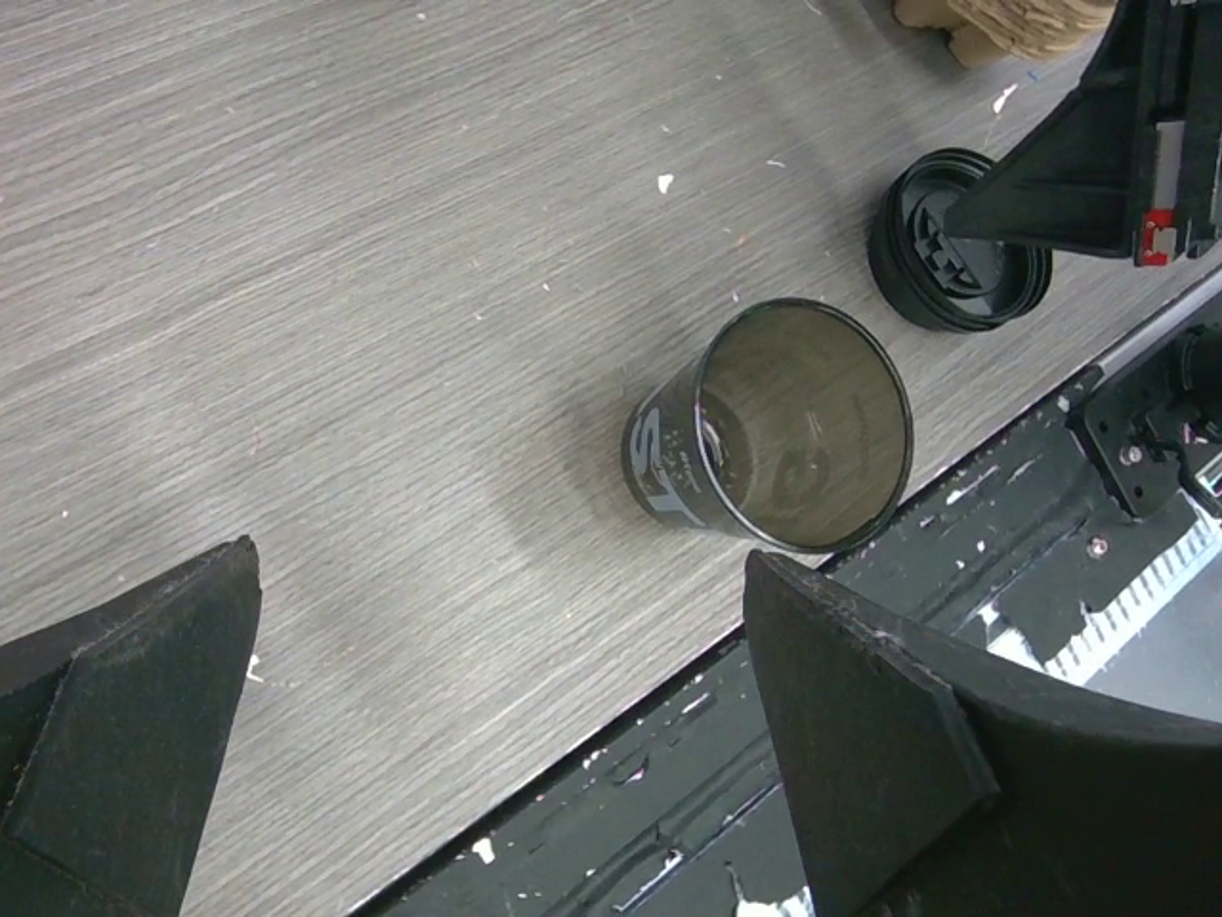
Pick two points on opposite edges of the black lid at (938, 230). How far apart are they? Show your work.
Physical span ≈ 8.7 cm
Edge pixels: (902, 175), (1000, 324)
Span in pixels = √((1000 - 902)² + (324 - 175)²) = 178 px
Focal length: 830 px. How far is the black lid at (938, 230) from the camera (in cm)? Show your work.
Distance from the camera = focal length × physical span / span in pixels = 830 × 8.7 / 178 = 40.6 cm
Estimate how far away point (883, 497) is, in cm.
28.9
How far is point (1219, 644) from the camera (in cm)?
45.5
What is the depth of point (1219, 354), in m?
0.440
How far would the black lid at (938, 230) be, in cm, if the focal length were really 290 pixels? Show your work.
Distance from the camera = focal length × physical span / span in pixels = 290 × 8.7 / 178 = 14.2 cm
